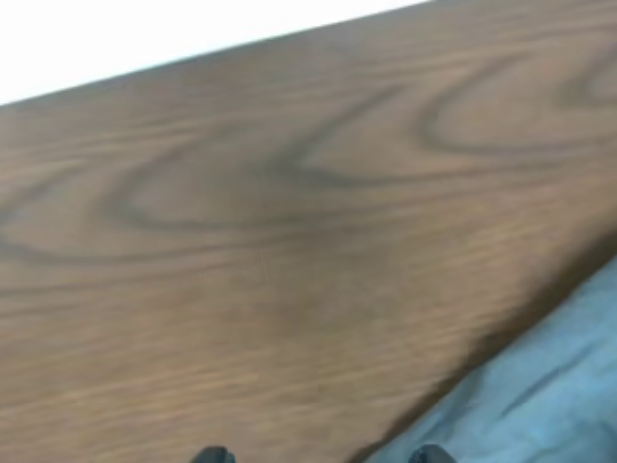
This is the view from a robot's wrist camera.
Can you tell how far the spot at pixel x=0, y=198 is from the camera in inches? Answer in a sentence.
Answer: It's about 15.8 inches away.
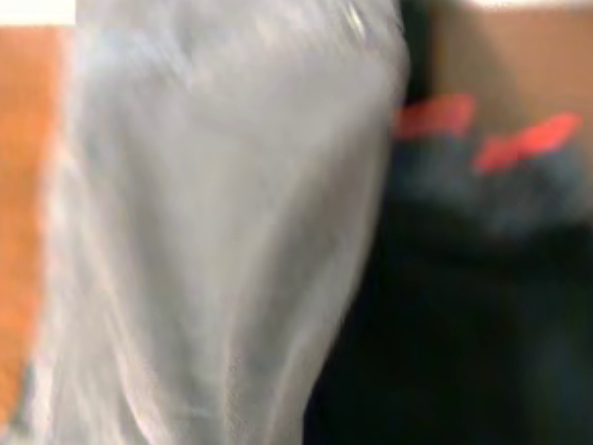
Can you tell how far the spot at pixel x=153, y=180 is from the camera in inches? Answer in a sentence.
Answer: It's about 13.4 inches away.
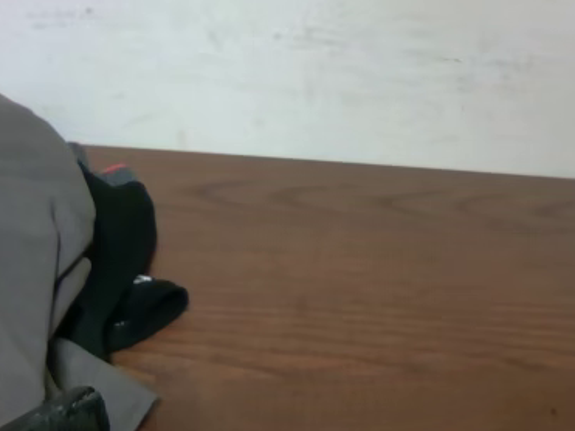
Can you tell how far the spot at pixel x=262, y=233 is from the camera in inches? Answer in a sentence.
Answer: It's about 18.7 inches away.
